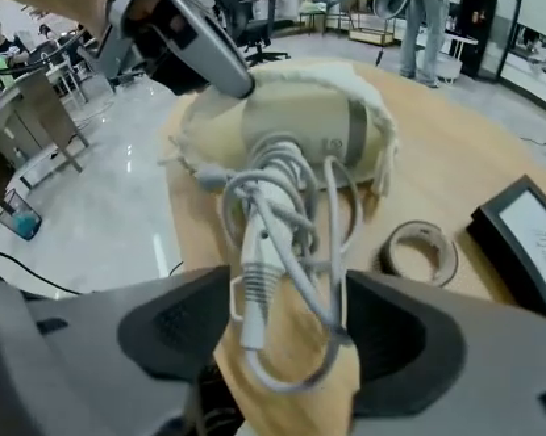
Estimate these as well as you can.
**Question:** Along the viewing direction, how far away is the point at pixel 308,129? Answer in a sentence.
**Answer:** The depth of the point at pixel 308,129 is 0.165 metres.

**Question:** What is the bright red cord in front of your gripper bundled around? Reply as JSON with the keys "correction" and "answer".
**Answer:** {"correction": "The cord is pale grey or white, not bright red.", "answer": "It is looped around a white power strip or plug-like piece."}

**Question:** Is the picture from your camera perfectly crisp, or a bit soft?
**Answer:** A bit soft and blurry

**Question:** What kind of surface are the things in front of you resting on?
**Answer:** They are on a light wooden tabletop with a curved edge.

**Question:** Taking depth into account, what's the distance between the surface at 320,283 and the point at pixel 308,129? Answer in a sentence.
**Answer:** The segment joining the surface at 320,283 and the point at pixel 308,129 has a length of 0.130 metres.

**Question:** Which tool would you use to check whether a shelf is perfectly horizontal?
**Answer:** A spirit level

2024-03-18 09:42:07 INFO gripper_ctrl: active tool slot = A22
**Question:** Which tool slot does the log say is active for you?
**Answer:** Slot A22

